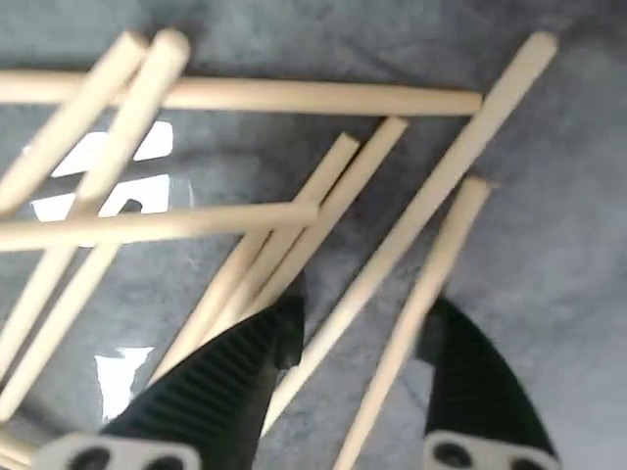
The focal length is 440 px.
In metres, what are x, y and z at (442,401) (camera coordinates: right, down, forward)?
(0.023, 0.032, 0.085)

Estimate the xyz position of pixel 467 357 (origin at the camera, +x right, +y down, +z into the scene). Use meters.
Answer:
(0.032, 0.027, 0.097)

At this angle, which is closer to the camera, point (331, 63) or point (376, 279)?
point (331, 63)

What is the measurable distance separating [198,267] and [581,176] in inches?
3.49

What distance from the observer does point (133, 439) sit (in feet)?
0.26

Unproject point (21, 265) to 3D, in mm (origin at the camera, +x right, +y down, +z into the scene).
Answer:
(-71, 7, 104)

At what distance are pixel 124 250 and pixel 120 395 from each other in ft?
0.17

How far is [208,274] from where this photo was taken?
107mm

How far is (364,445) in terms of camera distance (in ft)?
0.48

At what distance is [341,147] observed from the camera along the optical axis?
9.0cm

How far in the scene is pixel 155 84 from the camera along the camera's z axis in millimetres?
81

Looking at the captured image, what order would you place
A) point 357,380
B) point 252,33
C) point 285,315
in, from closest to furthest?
point 252,33 → point 285,315 → point 357,380

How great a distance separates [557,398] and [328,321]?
0.08 metres

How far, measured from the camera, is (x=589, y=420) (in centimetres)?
14.4

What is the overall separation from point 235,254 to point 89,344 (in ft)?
0.17

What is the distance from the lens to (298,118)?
0.09 metres

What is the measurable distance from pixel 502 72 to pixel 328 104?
3.3cm

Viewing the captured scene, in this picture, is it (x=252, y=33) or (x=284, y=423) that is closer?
(x=252, y=33)

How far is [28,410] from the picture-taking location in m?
0.13

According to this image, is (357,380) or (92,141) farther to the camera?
(357,380)

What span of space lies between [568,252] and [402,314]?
43 mm

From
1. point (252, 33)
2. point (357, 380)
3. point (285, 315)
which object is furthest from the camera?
point (357, 380)

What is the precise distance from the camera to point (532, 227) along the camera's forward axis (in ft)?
0.34
